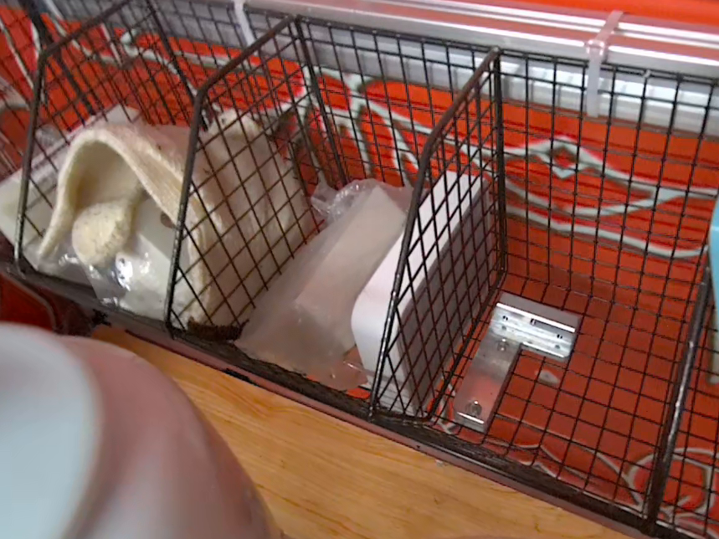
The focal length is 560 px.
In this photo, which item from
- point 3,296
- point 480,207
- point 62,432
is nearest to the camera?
point 62,432

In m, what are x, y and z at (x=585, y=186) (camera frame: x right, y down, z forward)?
(0.130, -0.045, 0.311)

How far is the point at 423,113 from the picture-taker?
1.123 feet

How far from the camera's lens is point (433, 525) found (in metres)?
0.50

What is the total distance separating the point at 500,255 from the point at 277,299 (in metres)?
0.12

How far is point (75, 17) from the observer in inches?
16.65

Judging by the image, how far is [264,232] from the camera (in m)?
0.32

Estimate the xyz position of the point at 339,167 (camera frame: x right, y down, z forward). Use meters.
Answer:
(-0.008, -0.056, 0.367)

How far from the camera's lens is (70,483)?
13.8cm

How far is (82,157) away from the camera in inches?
11.94

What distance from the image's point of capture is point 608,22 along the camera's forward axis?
24.3 centimetres

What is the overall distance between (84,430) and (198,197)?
15.2cm

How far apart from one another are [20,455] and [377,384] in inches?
4.85

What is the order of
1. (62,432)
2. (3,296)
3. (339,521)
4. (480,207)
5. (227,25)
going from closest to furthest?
(62,432) < (480,207) < (227,25) < (339,521) < (3,296)

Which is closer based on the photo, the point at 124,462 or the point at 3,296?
the point at 124,462

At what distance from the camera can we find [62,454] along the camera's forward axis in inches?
5.62

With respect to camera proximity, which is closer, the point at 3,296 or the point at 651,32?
the point at 651,32

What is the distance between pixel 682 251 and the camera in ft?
0.96

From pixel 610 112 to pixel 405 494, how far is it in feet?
1.32

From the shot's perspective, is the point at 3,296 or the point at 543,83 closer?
the point at 543,83

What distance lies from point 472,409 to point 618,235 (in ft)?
0.45

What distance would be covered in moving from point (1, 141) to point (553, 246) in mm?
597

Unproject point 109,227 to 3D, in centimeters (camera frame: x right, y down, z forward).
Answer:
(-11.8, -1.6, 31.3)
